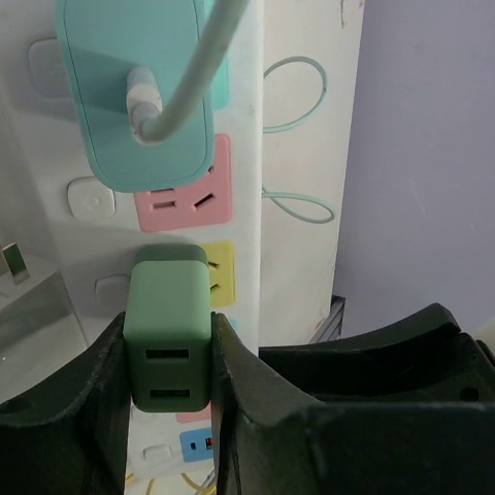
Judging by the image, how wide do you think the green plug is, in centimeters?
2.5 cm
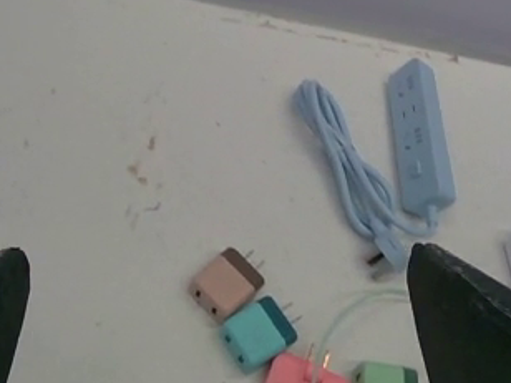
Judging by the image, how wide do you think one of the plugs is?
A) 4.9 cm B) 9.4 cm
A
